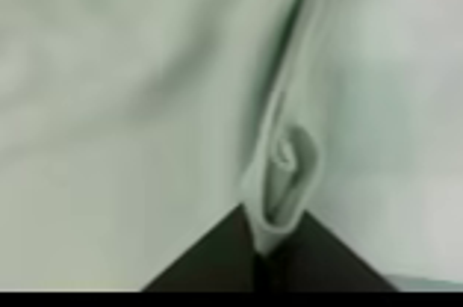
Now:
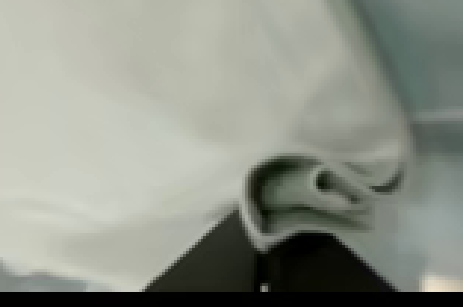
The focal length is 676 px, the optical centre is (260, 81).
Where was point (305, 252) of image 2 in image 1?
on the gripper
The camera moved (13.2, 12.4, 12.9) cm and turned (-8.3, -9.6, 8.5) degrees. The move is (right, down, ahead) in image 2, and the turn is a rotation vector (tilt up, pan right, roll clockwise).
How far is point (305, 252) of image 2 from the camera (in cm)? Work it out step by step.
Match in image 1: it moves with the camera, so can't triangulate
Depth ≈ 15.1 cm
